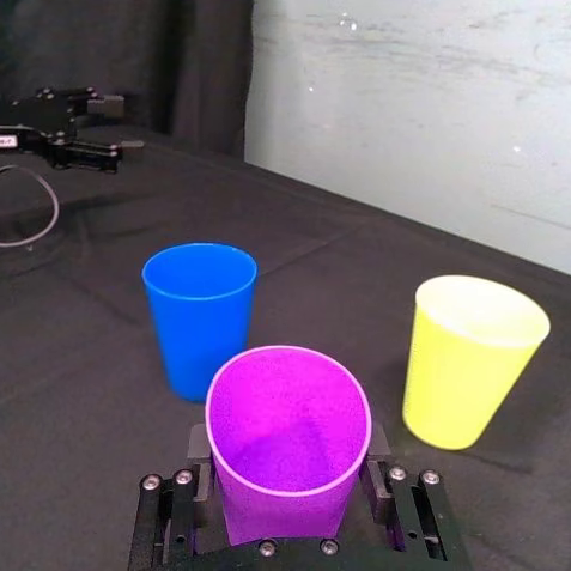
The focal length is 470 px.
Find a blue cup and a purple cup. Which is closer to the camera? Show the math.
Blue cup: pixel (199, 284), depth ≈ 30.0 cm
Purple cup: pixel (287, 408), depth ≈ 19.1 cm
Compare the depths: 19.1 < 30.0
Closer: purple cup
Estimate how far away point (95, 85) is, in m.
0.821
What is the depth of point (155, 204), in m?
0.560
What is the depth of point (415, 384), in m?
0.258
